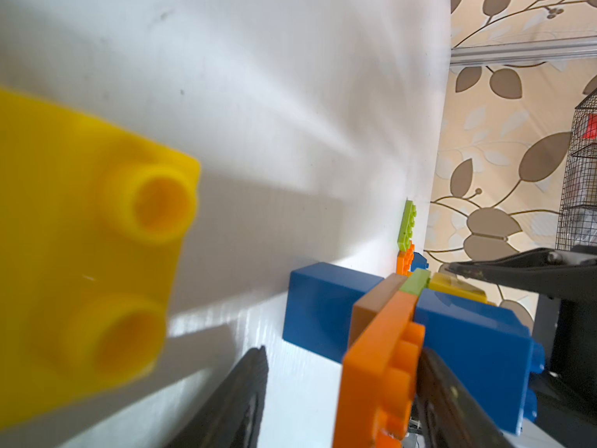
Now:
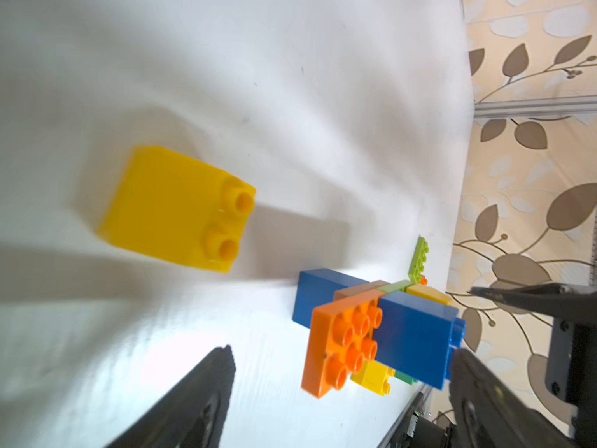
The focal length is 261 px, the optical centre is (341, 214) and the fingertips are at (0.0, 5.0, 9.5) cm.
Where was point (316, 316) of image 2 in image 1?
[351, 371]
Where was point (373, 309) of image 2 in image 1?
[413, 328]
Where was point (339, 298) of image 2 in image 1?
[366, 320]
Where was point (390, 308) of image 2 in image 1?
[431, 321]
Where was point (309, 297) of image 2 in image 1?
[305, 308]
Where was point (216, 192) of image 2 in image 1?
[86, 179]
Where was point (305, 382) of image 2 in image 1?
out of view
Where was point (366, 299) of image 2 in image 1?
[403, 316]
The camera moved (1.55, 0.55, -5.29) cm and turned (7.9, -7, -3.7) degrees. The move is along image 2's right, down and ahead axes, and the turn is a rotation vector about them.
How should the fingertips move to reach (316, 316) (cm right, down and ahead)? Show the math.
Same point in image 1: (351, 371)
Lens distortion: small
Without the rotation = (351, 371) rotated by (-7.9, 7, 3.7) degrees = (373, 428)
Disparity in y = 428 - 316 = 112 px
Pixels from centre = 428 - 214 = 214 px
Depth = (focal length * move down - pixels from centre * move ahead) / disparity = (261 * 0.55 - 214 * (-5.29)) / 112 = (143.55 - (-1132.06)) / 112 = 1275.61 / 112 = 11.4 cm
Right of the camera ~ -1.1 cm
Down from the camera ~ 4.1 cm
From the fingertips = (right, down, depth) - fingertips = (-1.1, 4.1, 11.4) - (0.0, 5.0, 9.5) = (-1.1, -0.9, 1.9) cm
Between the fingers? no
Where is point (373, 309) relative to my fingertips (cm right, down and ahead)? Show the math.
Same point in image 1: (413, 328)
Lens distortion: small
Without the rotation = (413, 328) rotated by (-7.9, 7, 3.7) degrees = (446, 386)
Disparity in y = 386 - 309 = 77 px
Pixels from centre = 386 - 214 = 172 px
Depth = (focal length * move down - pixels from centre * move ahead) / disparity = (261 * 0.55 - 172 * (-5.29)) / 77 = (143.55 - (-909.88)) / 77 = 1053.43 / 77 = 13.7 cm
Right of the camera ~ 1.7 cm
Down from the camera ~ 4.7 cm
From the fingertips = (right, down, depth) - fingertips = (1.7, 4.7, 13.7) - (0.0, 5.0, 9.5) = (1.7, -0.3, 4.2) cm
Between the fingers? no
